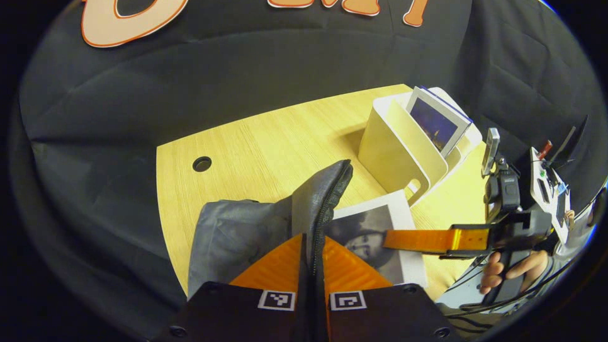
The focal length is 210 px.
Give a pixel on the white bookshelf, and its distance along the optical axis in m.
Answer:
[396, 156], 0.410 m

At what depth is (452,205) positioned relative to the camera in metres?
0.469

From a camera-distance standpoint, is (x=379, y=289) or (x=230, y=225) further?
(x=230, y=225)

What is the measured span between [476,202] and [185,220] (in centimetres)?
83.8

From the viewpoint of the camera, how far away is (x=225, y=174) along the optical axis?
0.497 m

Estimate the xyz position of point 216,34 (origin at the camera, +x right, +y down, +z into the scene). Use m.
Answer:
(-0.203, -0.344, 0.325)

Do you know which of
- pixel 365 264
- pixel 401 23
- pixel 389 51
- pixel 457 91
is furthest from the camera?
pixel 457 91

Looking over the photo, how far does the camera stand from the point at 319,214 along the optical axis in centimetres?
14.3

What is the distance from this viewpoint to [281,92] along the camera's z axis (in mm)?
599

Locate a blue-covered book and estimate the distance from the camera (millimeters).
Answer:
[438,123], 406 millimeters

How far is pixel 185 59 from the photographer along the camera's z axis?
1.128 feet

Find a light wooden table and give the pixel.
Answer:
(271, 143)

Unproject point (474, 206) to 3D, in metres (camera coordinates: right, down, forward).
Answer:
(0.539, 0.146, 0.458)

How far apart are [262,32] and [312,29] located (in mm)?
143

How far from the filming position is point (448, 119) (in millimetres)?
372

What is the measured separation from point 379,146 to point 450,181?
1.033ft

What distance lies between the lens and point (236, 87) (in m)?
0.500

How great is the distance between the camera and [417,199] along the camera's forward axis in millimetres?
401

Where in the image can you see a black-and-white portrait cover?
[375, 225]

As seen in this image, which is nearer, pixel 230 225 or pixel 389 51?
pixel 230 225

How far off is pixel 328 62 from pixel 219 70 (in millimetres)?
346

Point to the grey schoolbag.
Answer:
(234, 231)
